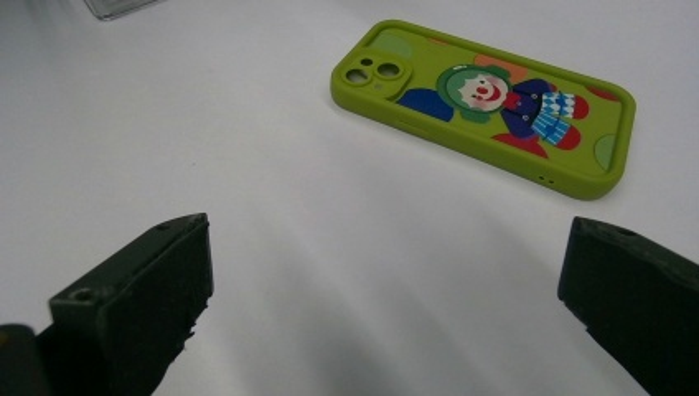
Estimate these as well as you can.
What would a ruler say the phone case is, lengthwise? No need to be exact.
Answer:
15 centimeters.
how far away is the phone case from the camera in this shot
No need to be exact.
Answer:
Depth: 18 centimeters.
